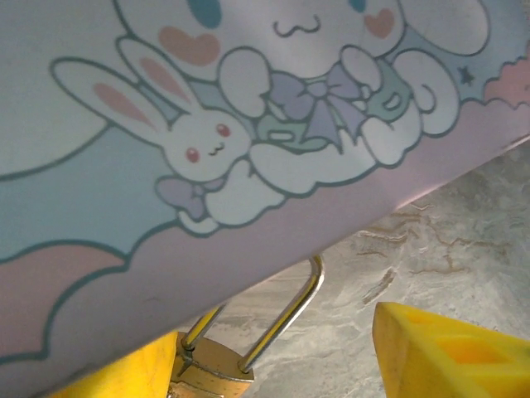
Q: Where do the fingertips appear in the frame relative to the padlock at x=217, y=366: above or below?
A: In the frame, the fingertips are above the padlock at x=217, y=366.
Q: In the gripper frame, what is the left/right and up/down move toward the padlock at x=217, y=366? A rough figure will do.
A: 2 cm left and 2 cm down in the tool frame.
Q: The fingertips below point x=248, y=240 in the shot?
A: Yes.
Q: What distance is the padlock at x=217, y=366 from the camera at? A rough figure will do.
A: Maybe 10 cm.
